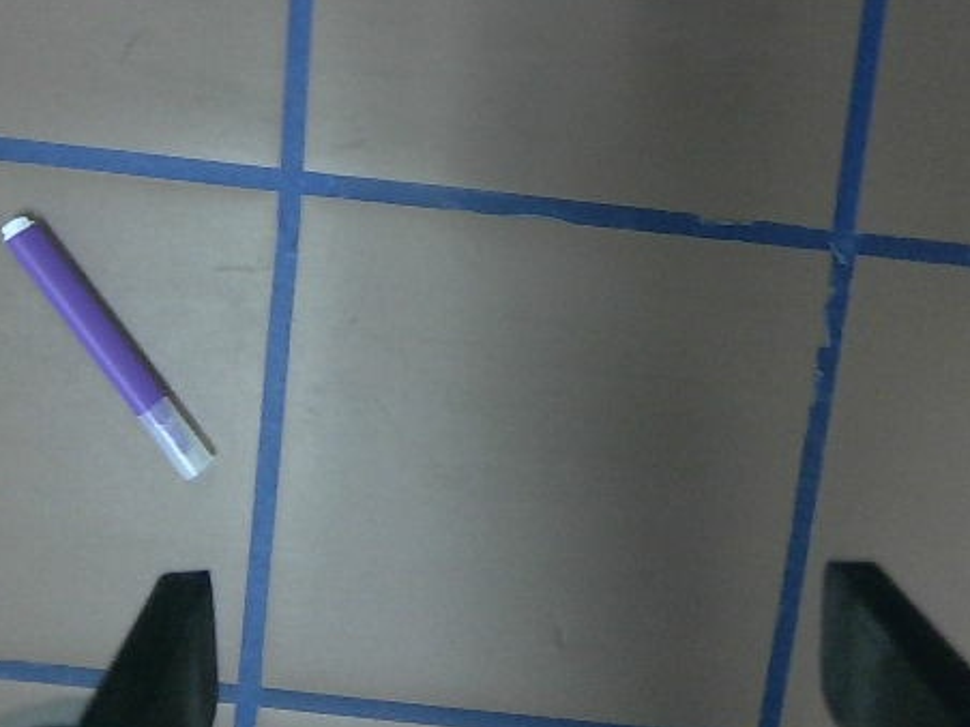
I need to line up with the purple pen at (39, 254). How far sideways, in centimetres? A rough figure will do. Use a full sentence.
Lining my fingers up with the purple pen at (39, 254) takes a sideways move of 18 centimetres left.
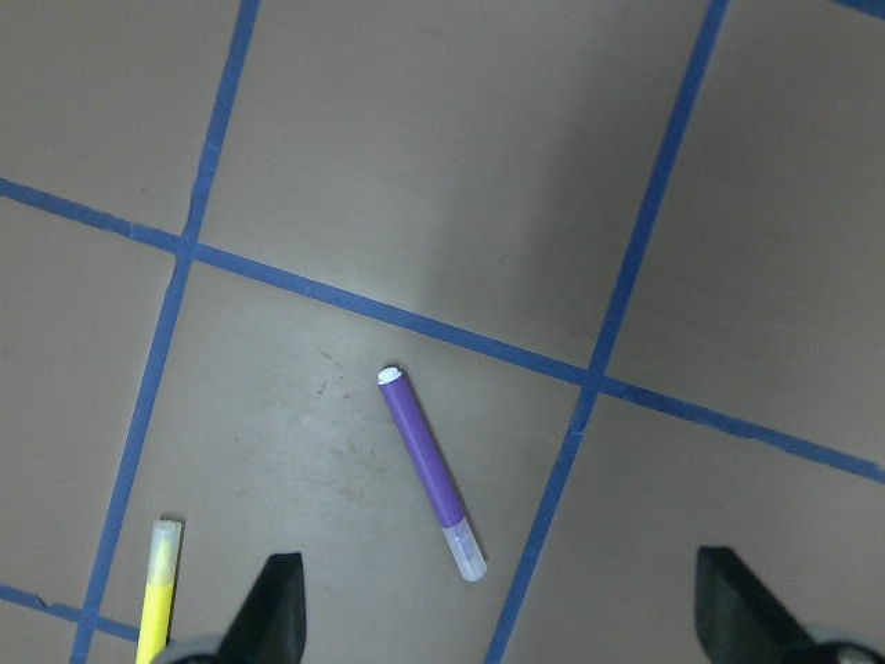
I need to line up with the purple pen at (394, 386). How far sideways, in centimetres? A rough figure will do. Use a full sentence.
Lining my fingers up with the purple pen at (394, 386) takes a sideways move of 4 centimetres left.
